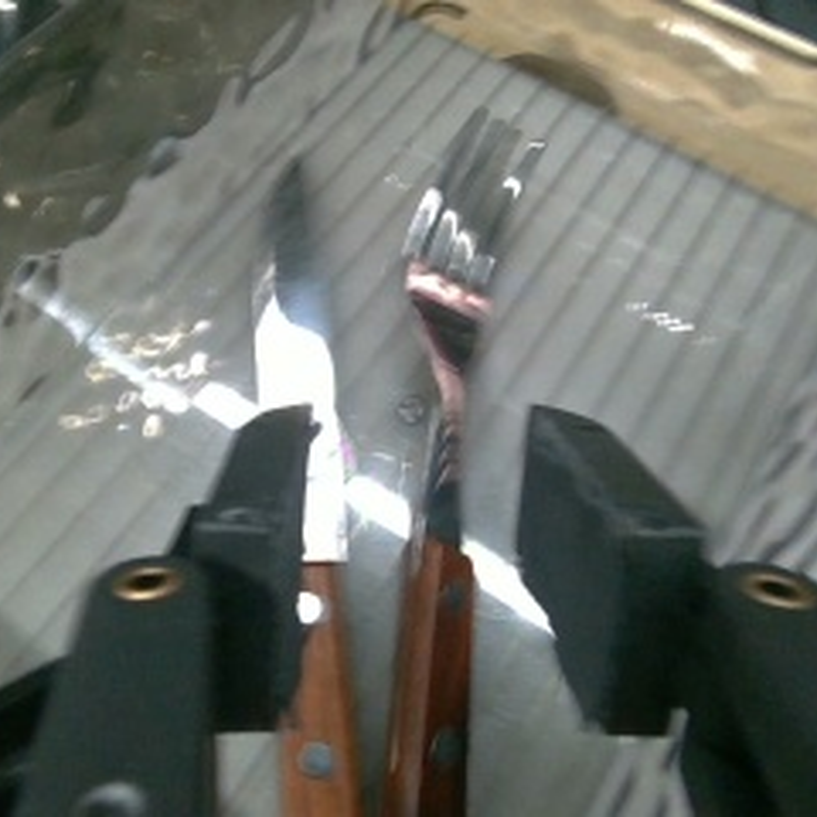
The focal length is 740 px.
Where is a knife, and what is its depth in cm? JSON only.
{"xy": [291, 355], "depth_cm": 17.8}
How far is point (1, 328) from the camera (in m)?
0.150
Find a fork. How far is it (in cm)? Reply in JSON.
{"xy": [457, 222], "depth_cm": 19.6}
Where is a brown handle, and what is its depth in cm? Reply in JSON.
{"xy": [427, 774], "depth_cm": 12.8}
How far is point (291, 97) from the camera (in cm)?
19.7
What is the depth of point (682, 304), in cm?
18.9
